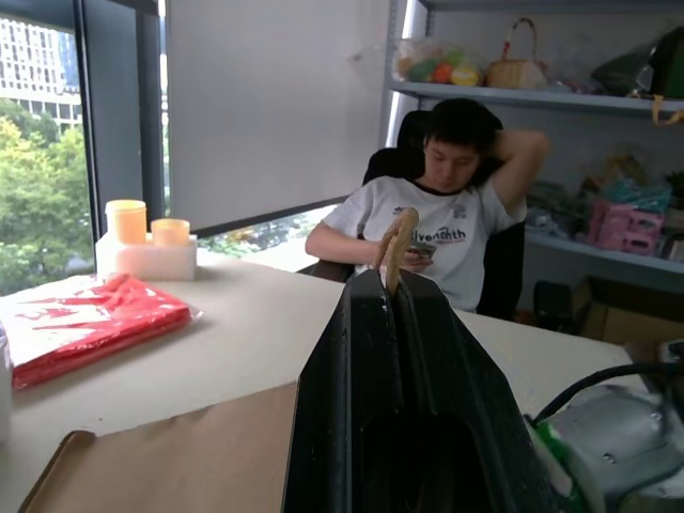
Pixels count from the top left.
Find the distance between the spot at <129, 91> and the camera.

approx. 36.6 inches

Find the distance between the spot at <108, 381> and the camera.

approx. 16.9 inches

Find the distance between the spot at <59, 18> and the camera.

approx. 35.3 inches

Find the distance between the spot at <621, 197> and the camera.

approx. 49.2 inches

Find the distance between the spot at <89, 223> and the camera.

approx. 40.9 inches

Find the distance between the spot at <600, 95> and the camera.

approx. 49.7 inches

